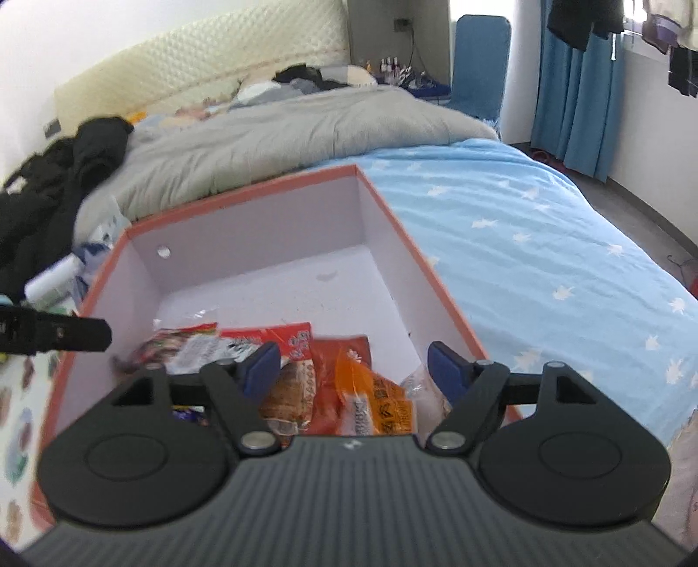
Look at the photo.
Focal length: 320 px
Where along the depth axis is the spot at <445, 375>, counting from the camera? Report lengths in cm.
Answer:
Close to 10.9 centimeters.
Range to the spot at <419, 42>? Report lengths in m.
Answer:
It's roughly 1.545 meters from the lens.
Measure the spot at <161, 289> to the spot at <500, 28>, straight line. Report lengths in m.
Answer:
My estimate is 1.565 meters.
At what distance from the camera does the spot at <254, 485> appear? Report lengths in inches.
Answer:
Depth: 1.7 inches.
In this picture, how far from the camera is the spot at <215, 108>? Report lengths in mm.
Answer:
Close to 1314 millimeters.
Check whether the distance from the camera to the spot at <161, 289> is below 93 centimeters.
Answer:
yes
